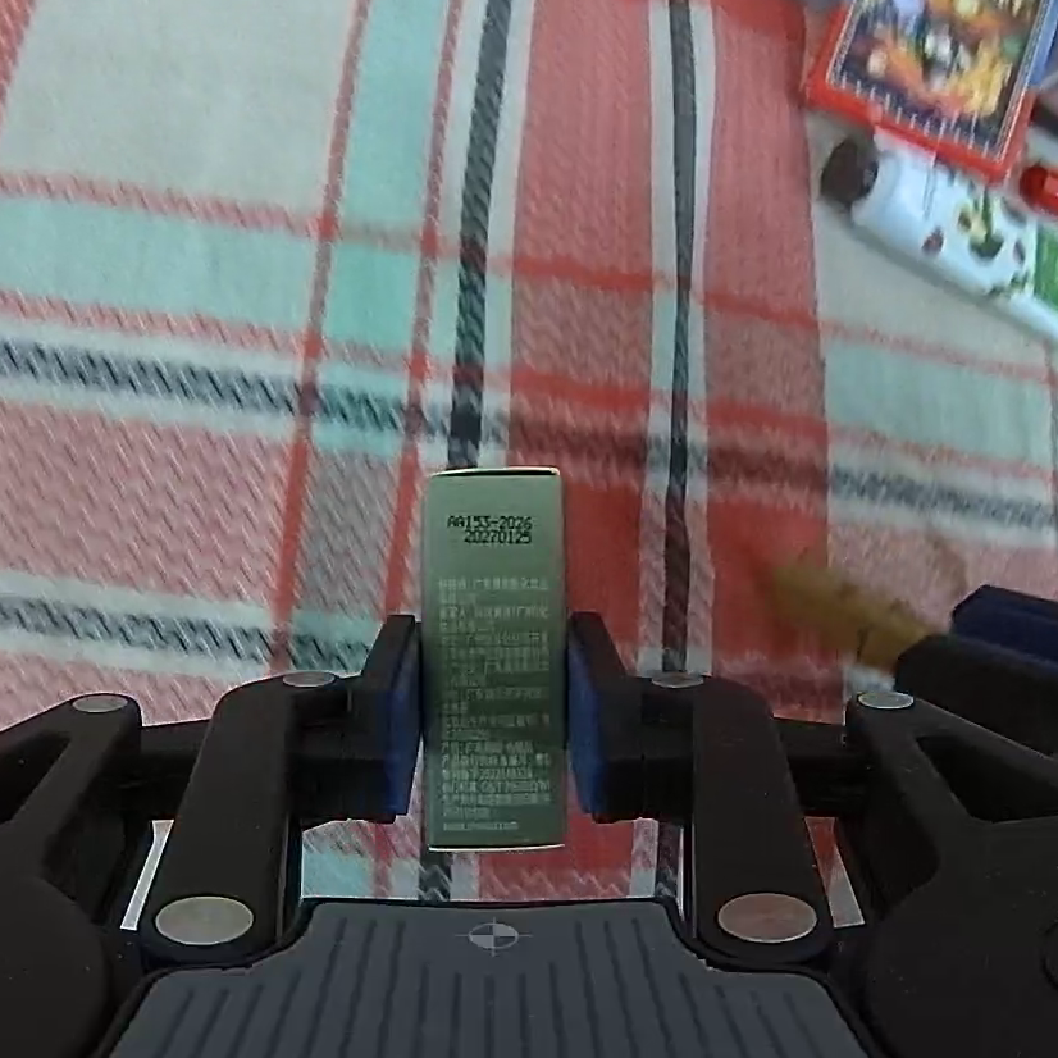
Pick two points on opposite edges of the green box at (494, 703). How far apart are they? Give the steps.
Physical size ≈ 5.9 cm
Opposite edges: (494, 469), (494, 849)
Apparent size = 849 − 469 = 380 px
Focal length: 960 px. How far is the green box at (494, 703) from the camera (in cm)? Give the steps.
Depth = focal length × physical size ÷ apparent size = 960 × 5.9 ÷ 380 = 14.9 cm
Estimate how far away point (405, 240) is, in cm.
23.0
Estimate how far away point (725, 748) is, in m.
0.089
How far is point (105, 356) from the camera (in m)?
0.207
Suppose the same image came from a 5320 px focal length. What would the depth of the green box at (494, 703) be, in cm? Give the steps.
Depth = focal length × physical size ÷ apparent size = 5320 × 5.9 ÷ 380 = 82.6 cm
